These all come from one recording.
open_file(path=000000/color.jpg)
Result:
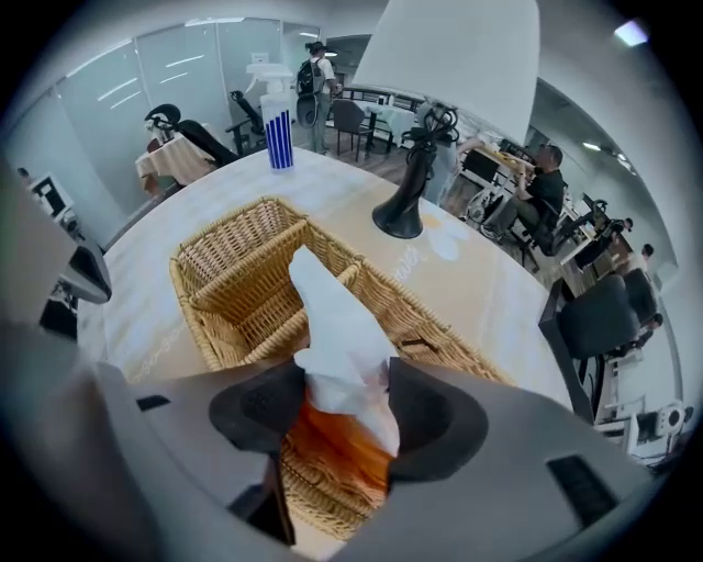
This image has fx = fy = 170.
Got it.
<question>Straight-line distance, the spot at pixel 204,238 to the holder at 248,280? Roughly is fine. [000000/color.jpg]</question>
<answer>The actual distance between the spot at pixel 204,238 and the holder at 248,280 is close to 68 millimetres.</answer>
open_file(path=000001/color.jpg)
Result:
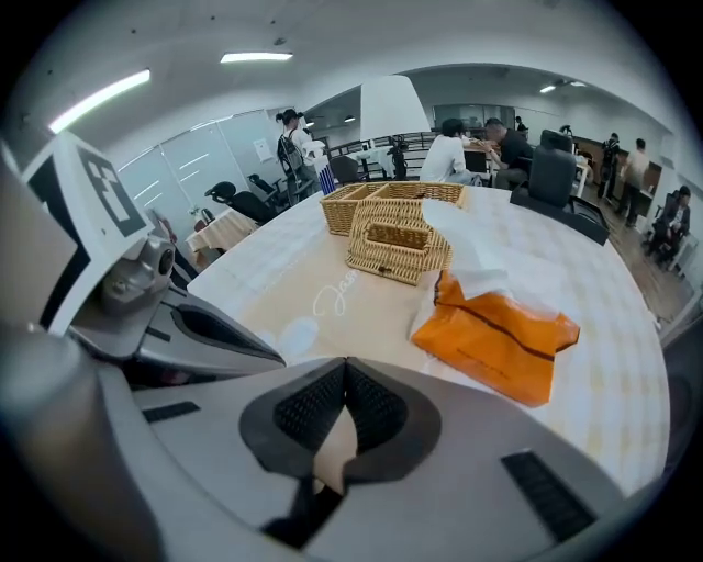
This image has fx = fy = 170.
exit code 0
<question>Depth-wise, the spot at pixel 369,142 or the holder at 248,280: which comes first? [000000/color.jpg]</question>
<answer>Of the spot at pixel 369,142 and the holder at 248,280, the shallower in depth is the holder at 248,280.</answer>
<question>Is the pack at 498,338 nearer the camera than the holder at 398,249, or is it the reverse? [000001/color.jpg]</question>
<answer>Of the pack at 498,338 and the holder at 398,249, the shallower in depth is the pack.</answer>
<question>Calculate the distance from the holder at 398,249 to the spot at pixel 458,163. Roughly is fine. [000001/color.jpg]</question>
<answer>The holder at 398,249 and the spot at pixel 458,163 sit about 1918 millimetres from each other.</answer>
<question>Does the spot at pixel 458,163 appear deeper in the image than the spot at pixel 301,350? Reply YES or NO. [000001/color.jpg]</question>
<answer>YES</answer>
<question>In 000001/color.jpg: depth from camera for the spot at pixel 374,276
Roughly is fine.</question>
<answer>The distance from the camera to the spot at pixel 374,276 is 270 millimetres.</answer>
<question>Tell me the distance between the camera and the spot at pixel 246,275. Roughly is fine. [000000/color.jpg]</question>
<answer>The range from the camera to the spot at pixel 246,275 is 127 millimetres.</answer>
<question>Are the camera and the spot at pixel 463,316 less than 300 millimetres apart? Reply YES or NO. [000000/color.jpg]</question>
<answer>YES</answer>
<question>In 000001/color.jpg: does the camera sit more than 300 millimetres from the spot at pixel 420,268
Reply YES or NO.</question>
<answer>NO</answer>
